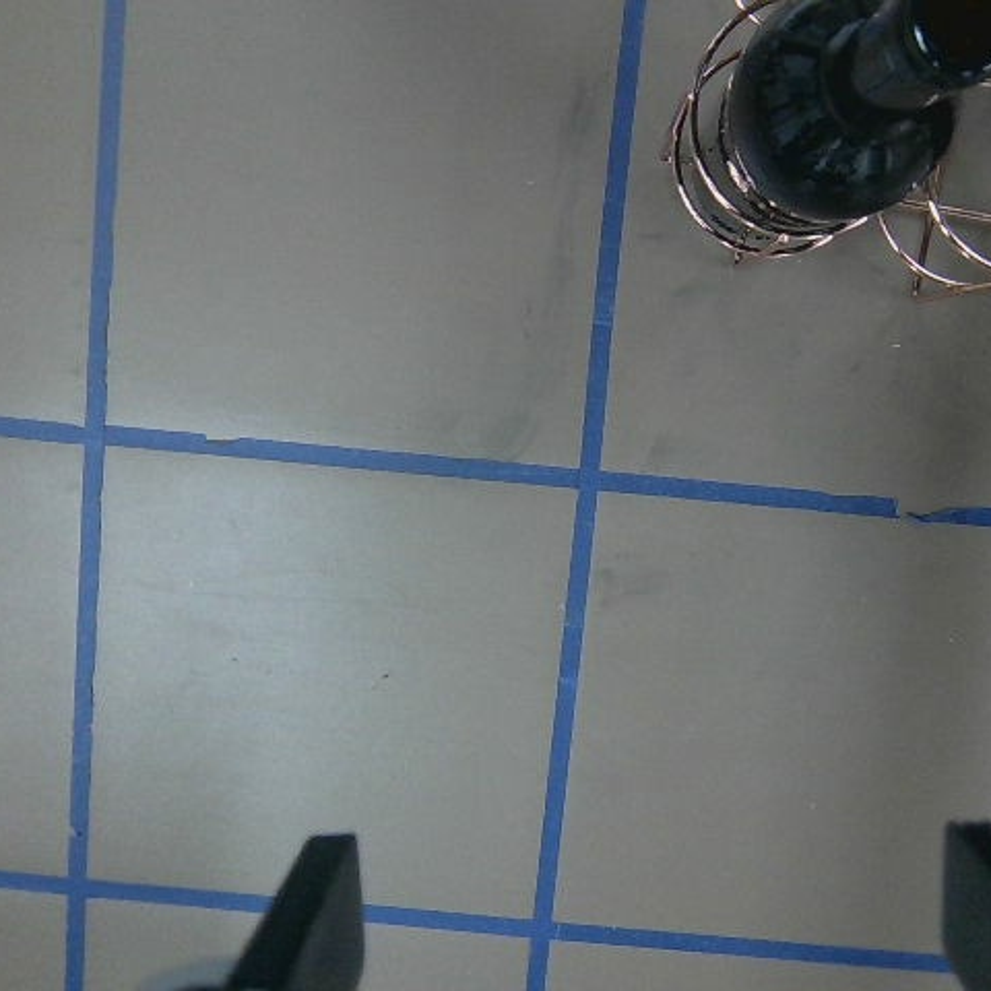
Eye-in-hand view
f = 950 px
Question: To center the gripper on the bottle at <843, 83>, go left or right? Answer in a sentence.
Answer: Relative to the gripper, the bottle at <843, 83> is on the right.

Question: How far is it, along the gripper's heading, from the fingertips to the bottle at <843, 83>? Answer in a sentence.
Answer: The gripper's remaining advance to be level with the bottle at <843, 83> is 11.6 centimeters.

Question: How far should the fingers shift up or down, in the wrist frame, to be in line with the bottle at <843, 83>? Answer in a sentence.
Answer: In the gripper's own frame, the bottle at <843, 83>'s up/down displacement from the approach line is 16.2 centimeters up.

